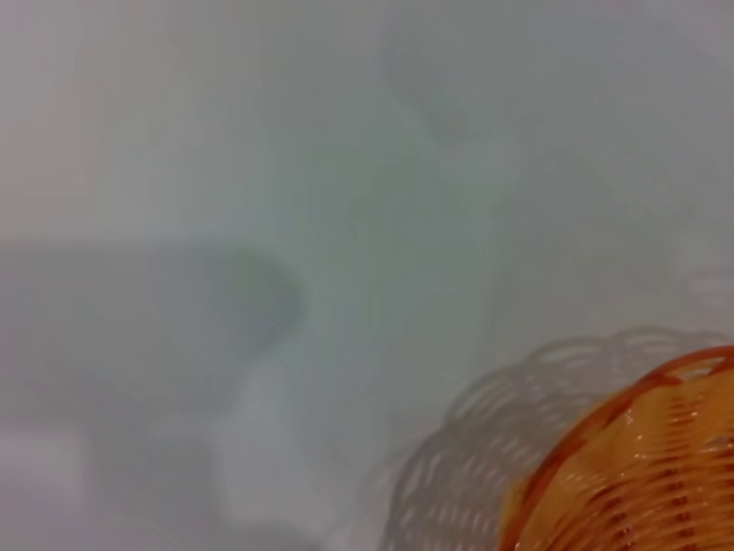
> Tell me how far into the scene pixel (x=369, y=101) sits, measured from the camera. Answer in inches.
About 9.6 in.
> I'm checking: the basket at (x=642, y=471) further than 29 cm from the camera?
No.
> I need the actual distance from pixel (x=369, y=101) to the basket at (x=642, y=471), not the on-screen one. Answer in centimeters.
That's roughly 14.8 cm.
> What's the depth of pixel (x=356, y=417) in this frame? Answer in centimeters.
Looks like 21.3 cm.
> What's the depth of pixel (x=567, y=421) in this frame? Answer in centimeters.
It's 23.0 cm away.
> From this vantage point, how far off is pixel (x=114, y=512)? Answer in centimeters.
It's 19.1 cm away.
